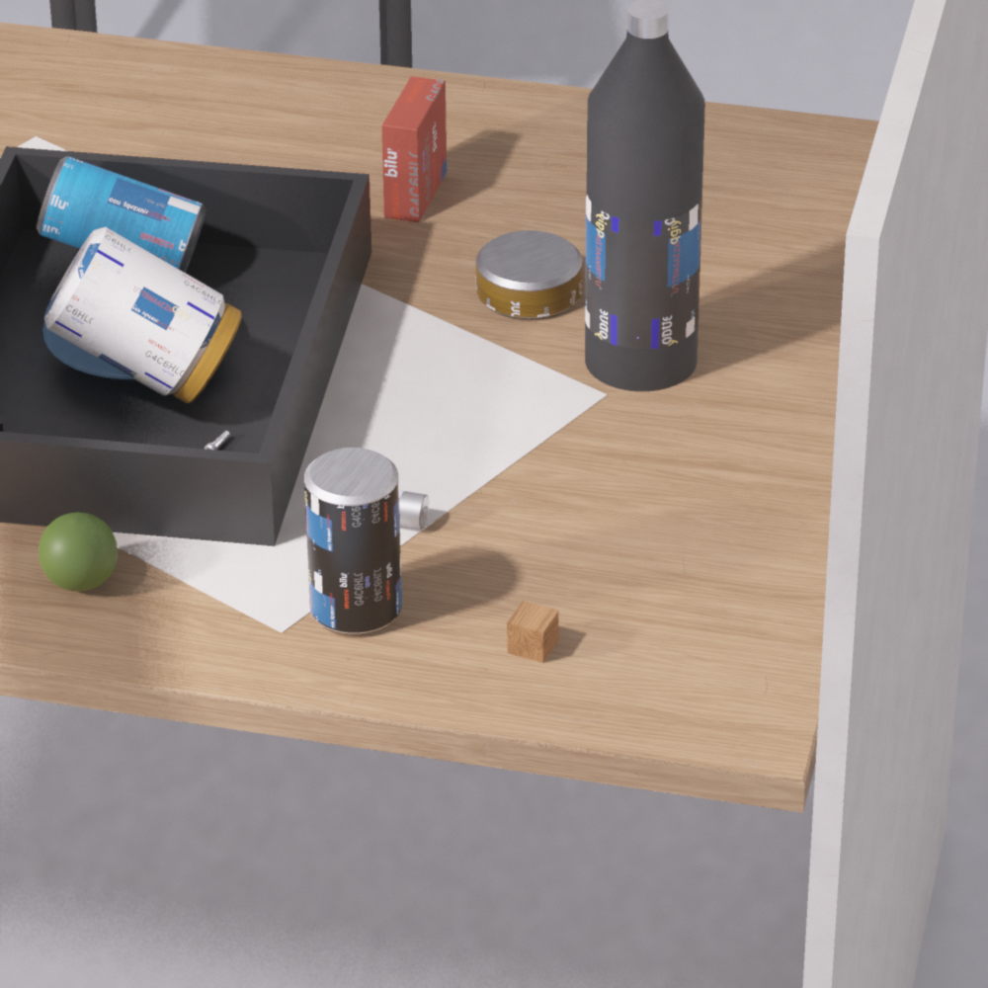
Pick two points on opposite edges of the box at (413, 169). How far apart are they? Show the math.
Real size ≈ 12.1 cm
Opposite edges: (413, 76), (413, 221)
Size in pixels = 221 - 76 = 145 px
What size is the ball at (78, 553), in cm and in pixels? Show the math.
Real size ≈ 5.6 cm
Opposite edges: (78, 513), (78, 591)
Size in pixels = 591 - 513 = 78 px
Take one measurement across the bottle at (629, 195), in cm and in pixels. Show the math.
Real size ≈ 8.7 cm
Opposite edges: (586, 195), (701, 196)
Size in pixels = √((701 - 586)² + (196 - 195)²) = 115 px
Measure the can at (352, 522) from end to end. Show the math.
Real size ≈ 13.3 cm
Opposite edges: (350, 447), (356, 633)
Size in pixels = √((356 - 350)² + (633 - 447)²) = 186 px
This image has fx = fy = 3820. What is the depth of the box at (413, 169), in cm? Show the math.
Distance = focal length × real size / size in pixels = 3820 × 12.1 / 145 = 318.8 cm
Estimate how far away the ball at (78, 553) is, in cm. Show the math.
Distance = focal length × real size / size in pixels = 3820 × 5.6 / 78 = 274.3 cm
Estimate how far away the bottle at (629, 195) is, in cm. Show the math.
Distance = focal length × real size / size in pixels = 3820 × 8.7 / 115 = 289.0 cm
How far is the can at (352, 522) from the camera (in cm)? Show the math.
Distance = focal length × real size / size in pixels = 3820 × 13.3 / 186 = 273.2 cm
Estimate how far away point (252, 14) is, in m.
5.05
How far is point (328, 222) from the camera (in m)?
3.09
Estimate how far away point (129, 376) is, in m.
2.92
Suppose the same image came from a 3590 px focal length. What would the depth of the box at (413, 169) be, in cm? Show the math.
Distance = focal length × real size / size in pixels = 3590 × 12.1 / 145 = 299.6 cm
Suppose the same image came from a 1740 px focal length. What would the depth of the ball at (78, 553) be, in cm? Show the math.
Distance = focal length × real size / size in pixels = 1740 × 5.6 / 78 = 124.9 cm
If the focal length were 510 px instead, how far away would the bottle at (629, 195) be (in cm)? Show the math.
Distance = focal length × real size / size in pixels = 510 × 8.7 / 115 = 38.6 cm
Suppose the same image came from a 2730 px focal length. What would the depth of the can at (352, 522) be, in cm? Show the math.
Distance = focal length × real size / size in pixels = 2730 × 13.3 / 186 = 195.2 cm
